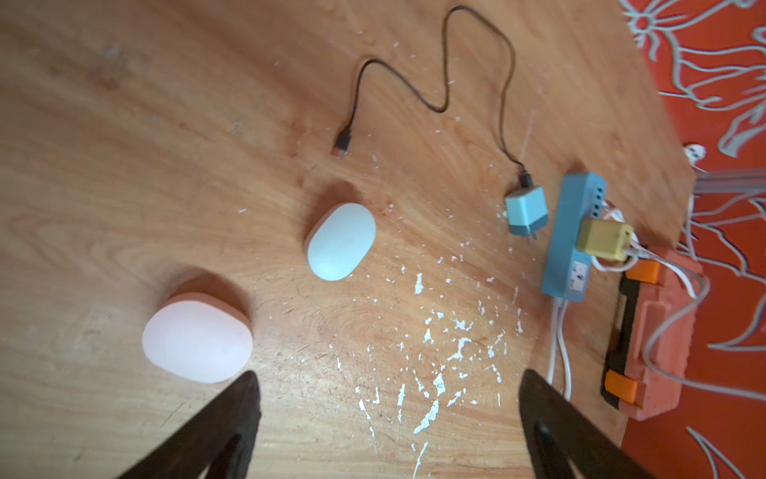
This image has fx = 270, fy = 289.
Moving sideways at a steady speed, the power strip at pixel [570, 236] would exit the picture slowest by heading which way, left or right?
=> left
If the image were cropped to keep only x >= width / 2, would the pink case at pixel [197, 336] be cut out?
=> yes
